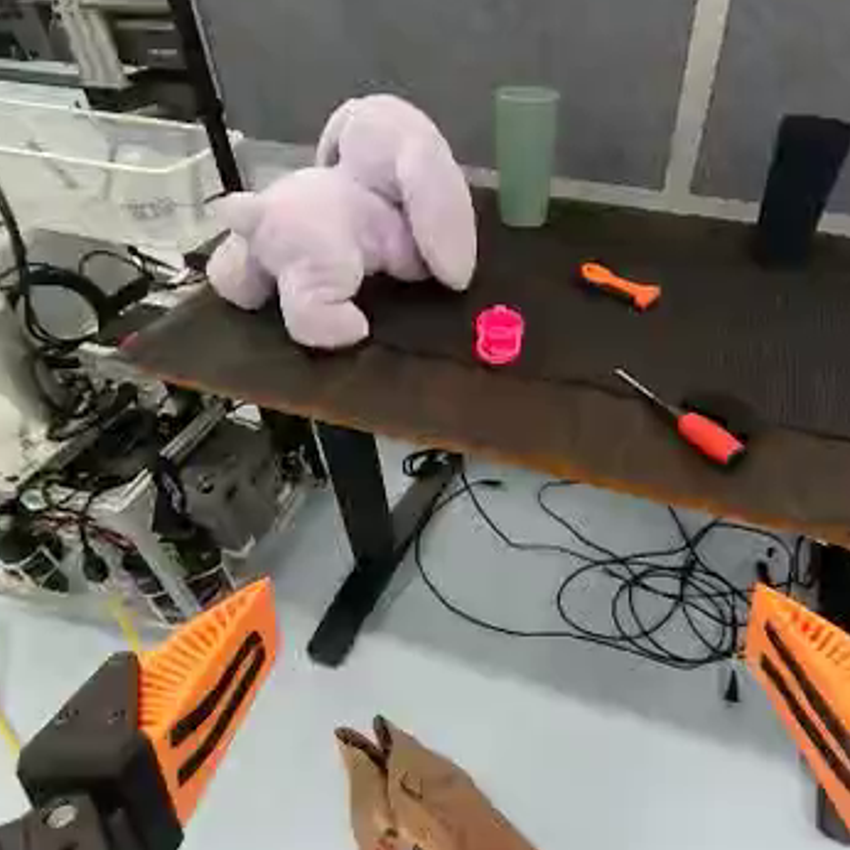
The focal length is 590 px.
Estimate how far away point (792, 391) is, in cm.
58.5
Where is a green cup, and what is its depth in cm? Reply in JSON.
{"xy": [526, 109], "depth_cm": 75.5}
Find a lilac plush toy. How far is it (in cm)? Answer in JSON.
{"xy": [384, 207], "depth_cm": 61.2}
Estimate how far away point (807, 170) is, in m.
0.728
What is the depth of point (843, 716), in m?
0.128
